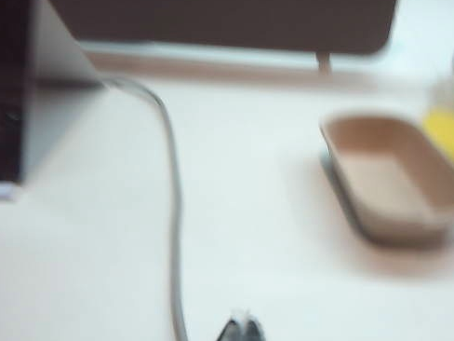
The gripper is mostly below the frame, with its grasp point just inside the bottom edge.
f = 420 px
how far from the shallow beige tray at pixel (400,178) are the gripper tips right now
[meters] Roughly is fine. Digits only.
0.39

